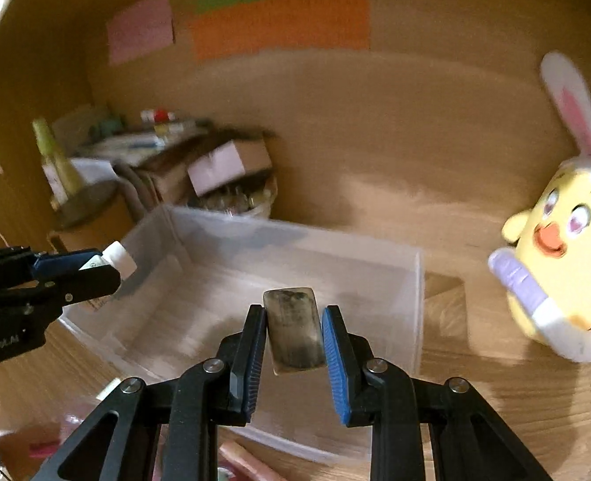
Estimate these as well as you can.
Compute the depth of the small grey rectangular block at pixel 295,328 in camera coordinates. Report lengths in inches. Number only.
4.6
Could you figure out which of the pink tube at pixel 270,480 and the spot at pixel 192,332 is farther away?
spot at pixel 192,332
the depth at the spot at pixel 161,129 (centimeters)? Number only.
28.4
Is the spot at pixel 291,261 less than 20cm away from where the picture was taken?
no
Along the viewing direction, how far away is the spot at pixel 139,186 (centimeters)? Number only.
25.9
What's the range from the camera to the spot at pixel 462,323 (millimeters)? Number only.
219
